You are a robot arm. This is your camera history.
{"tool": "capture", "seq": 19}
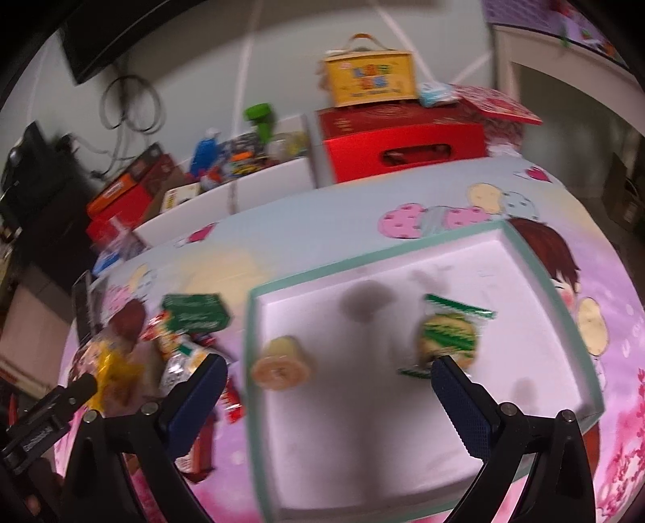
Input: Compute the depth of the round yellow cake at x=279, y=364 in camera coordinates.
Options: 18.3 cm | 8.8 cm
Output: 18.3 cm
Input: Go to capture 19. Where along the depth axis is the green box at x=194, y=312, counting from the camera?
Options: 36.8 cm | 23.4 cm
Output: 23.4 cm
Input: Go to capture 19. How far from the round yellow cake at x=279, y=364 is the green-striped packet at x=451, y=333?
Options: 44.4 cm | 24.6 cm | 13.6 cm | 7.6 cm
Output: 13.6 cm
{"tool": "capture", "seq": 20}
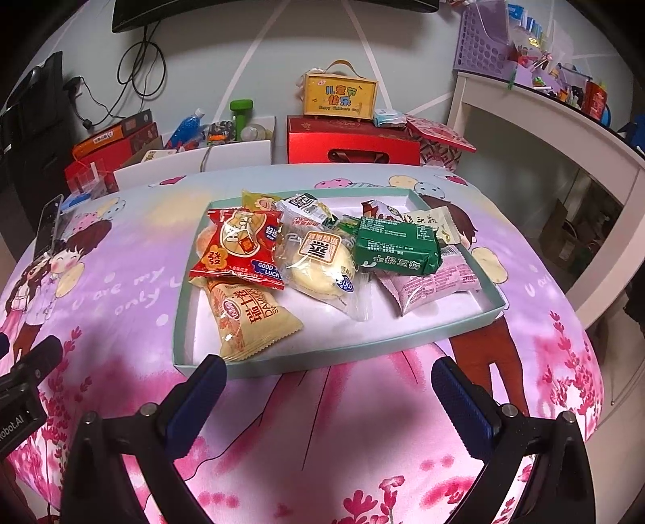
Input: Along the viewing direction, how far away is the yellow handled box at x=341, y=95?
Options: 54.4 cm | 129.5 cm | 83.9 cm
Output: 54.4 cm
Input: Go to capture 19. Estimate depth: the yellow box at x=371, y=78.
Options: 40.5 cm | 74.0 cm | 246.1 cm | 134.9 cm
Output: 40.5 cm
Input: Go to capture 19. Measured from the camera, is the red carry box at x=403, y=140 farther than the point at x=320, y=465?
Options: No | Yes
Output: Yes
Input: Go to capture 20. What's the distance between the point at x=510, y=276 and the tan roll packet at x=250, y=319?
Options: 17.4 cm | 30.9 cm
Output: 30.9 cm
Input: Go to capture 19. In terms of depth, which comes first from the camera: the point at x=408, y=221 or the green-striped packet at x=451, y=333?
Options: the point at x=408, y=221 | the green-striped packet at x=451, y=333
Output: the green-striped packet at x=451, y=333
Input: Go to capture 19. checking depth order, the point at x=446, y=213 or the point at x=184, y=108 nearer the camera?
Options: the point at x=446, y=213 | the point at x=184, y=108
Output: the point at x=446, y=213
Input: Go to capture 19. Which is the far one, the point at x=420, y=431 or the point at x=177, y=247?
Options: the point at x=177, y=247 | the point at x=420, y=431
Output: the point at x=177, y=247
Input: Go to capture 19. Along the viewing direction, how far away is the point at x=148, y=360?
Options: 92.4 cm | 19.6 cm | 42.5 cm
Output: 19.6 cm
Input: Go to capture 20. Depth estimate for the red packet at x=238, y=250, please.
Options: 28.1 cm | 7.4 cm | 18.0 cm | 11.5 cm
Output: 18.0 cm
